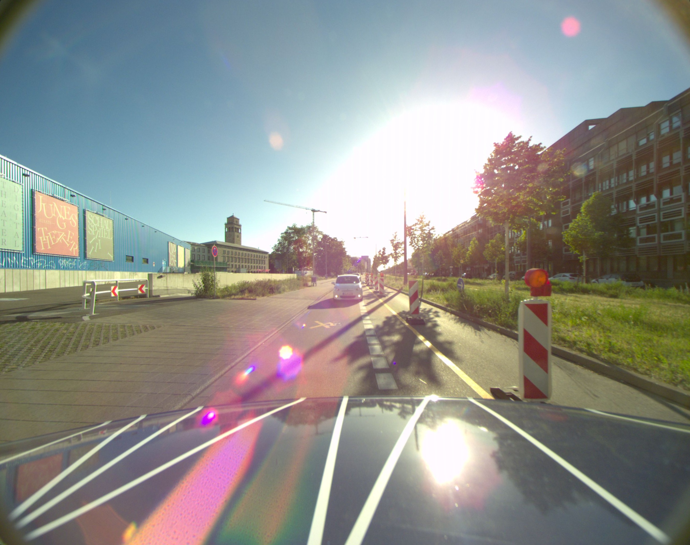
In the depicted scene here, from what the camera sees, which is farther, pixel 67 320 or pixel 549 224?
pixel 549 224

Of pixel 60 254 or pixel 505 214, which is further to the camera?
pixel 60 254

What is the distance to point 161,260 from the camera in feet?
127

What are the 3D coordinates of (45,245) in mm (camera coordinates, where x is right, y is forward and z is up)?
(-21313, 17148, 2085)

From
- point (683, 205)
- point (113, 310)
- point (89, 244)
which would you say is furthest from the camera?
point (683, 205)

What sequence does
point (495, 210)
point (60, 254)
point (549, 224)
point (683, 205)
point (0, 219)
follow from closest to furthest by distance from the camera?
point (495, 210) < point (0, 219) < point (60, 254) < point (683, 205) < point (549, 224)

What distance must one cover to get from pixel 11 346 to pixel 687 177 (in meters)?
50.4

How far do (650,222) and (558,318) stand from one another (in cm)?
3798

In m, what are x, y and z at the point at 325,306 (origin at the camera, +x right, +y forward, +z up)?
(-1.07, 12.33, -1.60)

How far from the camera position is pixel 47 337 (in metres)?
5.72

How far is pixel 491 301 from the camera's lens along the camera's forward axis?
748 centimetres

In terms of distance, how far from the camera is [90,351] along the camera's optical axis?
4.97m

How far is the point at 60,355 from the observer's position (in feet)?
15.3

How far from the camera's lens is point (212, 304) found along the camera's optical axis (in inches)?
461

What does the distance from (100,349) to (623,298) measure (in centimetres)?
2122

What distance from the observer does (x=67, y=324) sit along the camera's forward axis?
714 centimetres

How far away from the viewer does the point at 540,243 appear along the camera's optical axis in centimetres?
3684

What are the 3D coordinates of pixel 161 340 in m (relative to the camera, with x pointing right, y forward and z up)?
(-4.40, 5.78, -1.57)

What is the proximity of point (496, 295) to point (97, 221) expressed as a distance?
32.8 meters

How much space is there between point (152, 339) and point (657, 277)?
4838cm

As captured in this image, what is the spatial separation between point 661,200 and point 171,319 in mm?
47595

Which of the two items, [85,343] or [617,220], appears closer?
[85,343]

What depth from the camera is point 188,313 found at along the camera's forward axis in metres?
9.12
